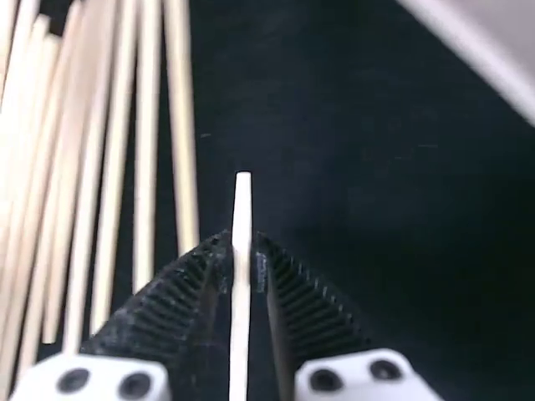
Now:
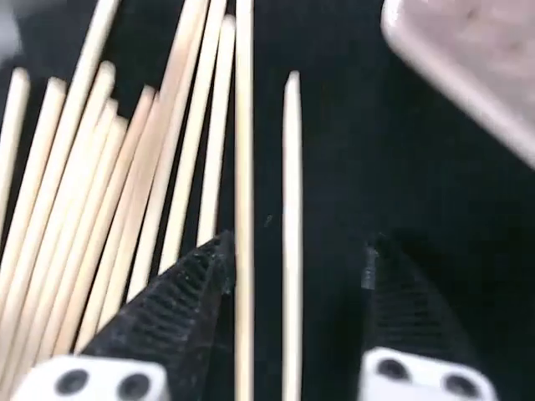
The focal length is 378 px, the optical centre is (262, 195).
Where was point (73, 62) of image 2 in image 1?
out of view
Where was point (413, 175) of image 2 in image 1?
[335, 81]
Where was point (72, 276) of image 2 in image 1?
[23, 202]
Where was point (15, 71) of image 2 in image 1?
out of view
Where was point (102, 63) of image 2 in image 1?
out of view
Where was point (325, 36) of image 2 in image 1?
out of view
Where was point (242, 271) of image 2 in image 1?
[180, 185]
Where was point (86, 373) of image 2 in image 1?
on the gripper
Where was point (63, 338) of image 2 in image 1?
[24, 259]
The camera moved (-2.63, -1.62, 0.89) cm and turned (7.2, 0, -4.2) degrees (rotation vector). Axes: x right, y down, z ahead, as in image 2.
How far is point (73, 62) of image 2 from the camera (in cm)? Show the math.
Same point in image 1: out of view, so can't triangulate
Depth by eye ≈ 14.4 cm
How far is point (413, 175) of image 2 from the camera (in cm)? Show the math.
Same point in image 1: (335, 81)
Lens distortion: small
With the camera's turn undone = (335, 81) rotated by (-7.2, 0, 4.2) degrees = (339, 137)
Shift in x = 339 - 413 = -74 px
Pixels from centre = 339 - 262 = 77 px
Depth = (focal length · move right - pixels from centre · move ahead) / shift = (378 · (-2.63) - 77 · 0.89) / (-74) = (-994.14 - 68.53) / (-74) = -1062.67 / (-74) = 14.4 cm
